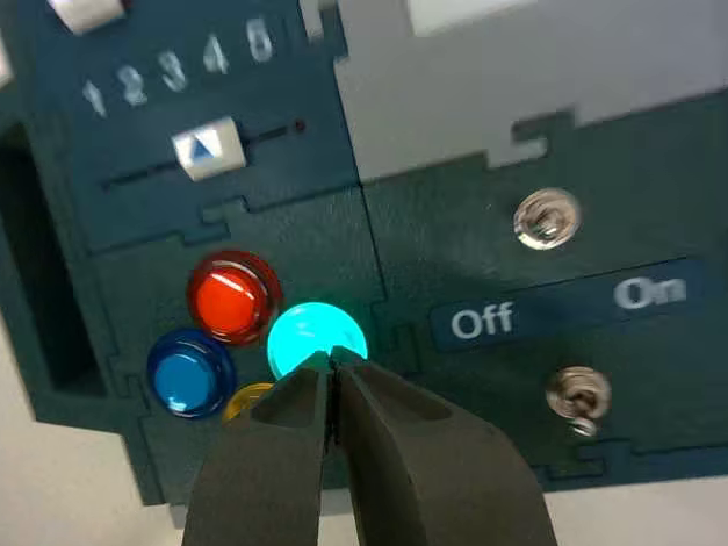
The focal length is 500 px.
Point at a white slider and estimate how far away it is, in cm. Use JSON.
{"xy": [207, 146], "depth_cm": 14.5}
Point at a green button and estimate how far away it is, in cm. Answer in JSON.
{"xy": [314, 338], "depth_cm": 15.6}
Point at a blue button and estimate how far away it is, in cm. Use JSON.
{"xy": [189, 373], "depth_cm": 16.6}
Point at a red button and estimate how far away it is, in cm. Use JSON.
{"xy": [232, 295], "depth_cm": 15.8}
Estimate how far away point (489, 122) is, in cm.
14.2
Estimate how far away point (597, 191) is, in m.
0.139
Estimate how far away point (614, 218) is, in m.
0.139
